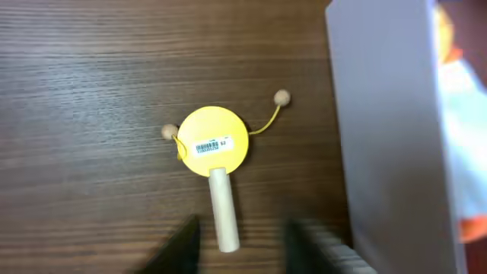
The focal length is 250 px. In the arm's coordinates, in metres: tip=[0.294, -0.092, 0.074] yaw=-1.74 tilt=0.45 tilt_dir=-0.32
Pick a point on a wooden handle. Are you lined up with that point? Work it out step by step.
Wooden handle: pixel (221, 189)
Where the gripper would land: (234, 181)
Offset right in the image ≈ -0.010 m
Offset up in the image ≈ -0.002 m
Image right, in the arm's axes = (cos(yaw), sin(yaw)) = (cos(-1.74), sin(-1.74)) = (-0.168, -0.986)
Image up, in the arm's axes = (-sin(yaw), cos(yaw)) = (0.986, -0.168)
Move = offset right * image right + offset up * image up = -0.010 * (-0.168, -0.986) + (-0.002) * (0.986, -0.168) = (0.000, 0.010) m
New position = tip + move = (0.294, -0.092) + (0.000, 0.010) = (0.294, -0.082) m
Distance to move = sqrt(0.000^2 + 0.010^2) = 0.010 m
Lined up (within 0.02 m)? 0.010 < 0.02, so yes
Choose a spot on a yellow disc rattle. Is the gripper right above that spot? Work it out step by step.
Yellow disc rattle: pixel (210, 137)
Where the gripper would land: (234, 181)
Offset right in the image ≈ -0.017 m
Offset up in the image ≈ 0.034 m
Image right, in the arm's axes = (cos(yaw), sin(yaw)) = (cos(-1.74), sin(-1.74)) = (-0.168, -0.986)
Image up, in the arm's axes = (-sin(yaw), cos(yaw)) = (0.986, -0.168)
Move = offset right * image right + offset up * image up = -0.017 * (-0.168, -0.986) + 0.034 * (0.986, -0.168) = (0.036, 0.011) m
New position = tip + move = (0.294, -0.092) + (0.036, 0.011) = (0.330, -0.081) m
Distance to move = sqrt(0.036^2 + 0.011^2) = 0.038 m
Lined up (within 0.02 m)? 0.038 >= 0.02, so no
